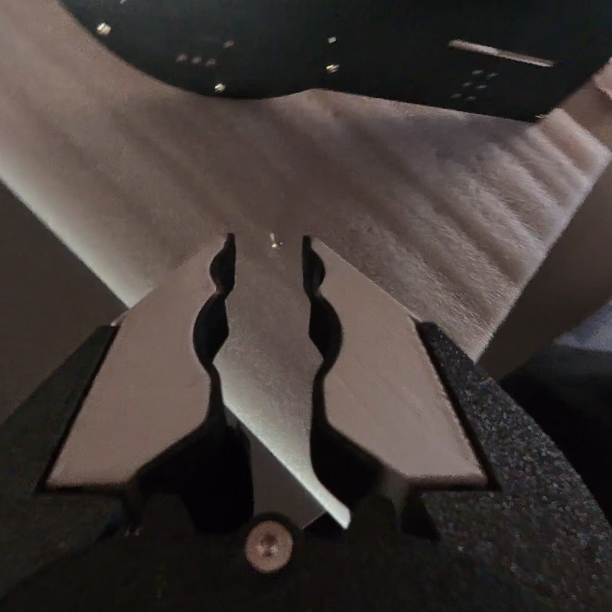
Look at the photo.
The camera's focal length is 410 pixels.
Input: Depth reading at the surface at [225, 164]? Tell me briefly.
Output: 19.0 cm, roughly.
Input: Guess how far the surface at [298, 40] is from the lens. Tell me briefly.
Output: 17.9 cm.
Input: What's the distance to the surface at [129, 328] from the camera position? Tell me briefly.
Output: 9.0 cm.
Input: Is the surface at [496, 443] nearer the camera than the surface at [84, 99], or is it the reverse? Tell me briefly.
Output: Going with the surface at [496, 443].
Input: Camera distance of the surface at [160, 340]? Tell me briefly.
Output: 8.8 cm.
